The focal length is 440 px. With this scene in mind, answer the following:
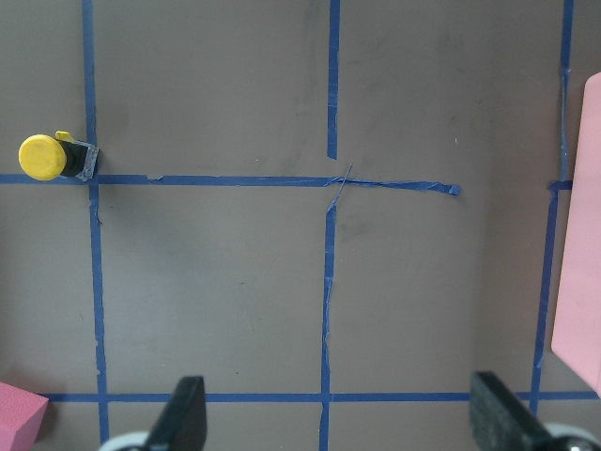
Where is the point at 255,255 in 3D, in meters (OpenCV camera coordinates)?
(-0.048, 0.029, 0.458)

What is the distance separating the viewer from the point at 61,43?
42.4cm

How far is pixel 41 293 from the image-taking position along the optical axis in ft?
1.501

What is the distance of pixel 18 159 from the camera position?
438mm

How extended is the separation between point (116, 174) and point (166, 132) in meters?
0.066

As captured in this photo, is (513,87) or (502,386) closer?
(502,386)

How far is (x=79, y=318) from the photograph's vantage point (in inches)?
18.19

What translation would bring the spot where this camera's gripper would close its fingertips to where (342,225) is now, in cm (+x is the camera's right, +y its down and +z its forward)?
(3.0, -5.9, 29.5)

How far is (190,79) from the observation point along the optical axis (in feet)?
1.417

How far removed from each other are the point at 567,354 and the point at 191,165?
430mm

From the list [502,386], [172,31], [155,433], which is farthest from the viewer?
[172,31]

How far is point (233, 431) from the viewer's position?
48.4cm

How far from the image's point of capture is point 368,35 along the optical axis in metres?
0.431

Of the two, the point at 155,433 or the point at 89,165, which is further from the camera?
the point at 89,165

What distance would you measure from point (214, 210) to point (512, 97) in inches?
12.80

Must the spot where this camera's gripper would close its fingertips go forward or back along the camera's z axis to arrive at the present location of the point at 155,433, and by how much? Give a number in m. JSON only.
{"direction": "back", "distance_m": 0.049}

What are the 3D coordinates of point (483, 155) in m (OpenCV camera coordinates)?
(0.187, -0.074, 0.450)

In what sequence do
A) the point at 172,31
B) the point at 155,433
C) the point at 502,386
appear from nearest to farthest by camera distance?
1. the point at 155,433
2. the point at 502,386
3. the point at 172,31

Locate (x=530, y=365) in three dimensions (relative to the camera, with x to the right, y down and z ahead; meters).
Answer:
(0.253, 0.154, 0.482)

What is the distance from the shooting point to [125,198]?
44.6cm

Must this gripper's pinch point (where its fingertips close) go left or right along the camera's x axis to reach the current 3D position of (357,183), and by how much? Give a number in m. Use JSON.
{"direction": "right", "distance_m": 0.045}

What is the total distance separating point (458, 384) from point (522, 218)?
0.195 metres

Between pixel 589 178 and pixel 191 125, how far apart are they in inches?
15.62

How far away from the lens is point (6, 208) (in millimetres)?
445

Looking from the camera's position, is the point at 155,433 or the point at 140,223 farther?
the point at 140,223

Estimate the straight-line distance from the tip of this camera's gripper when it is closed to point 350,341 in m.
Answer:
0.322

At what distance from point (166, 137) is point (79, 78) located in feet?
0.333
